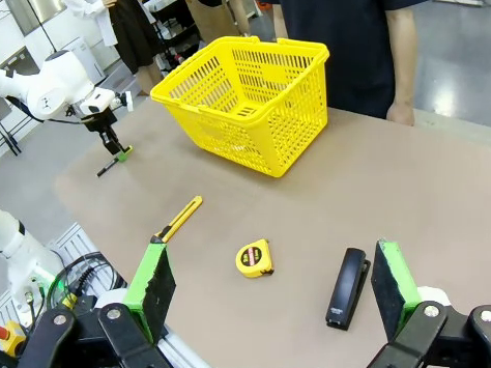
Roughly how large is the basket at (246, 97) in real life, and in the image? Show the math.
Physical span: about 37.7 cm
Edge pixels: (154, 99), (326, 111)
Apparent span = sqrt((326 - 154)^2 + (111 - 99)^2) = 172 px
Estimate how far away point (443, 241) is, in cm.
53.9
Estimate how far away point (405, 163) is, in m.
0.69
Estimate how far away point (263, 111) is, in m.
0.62
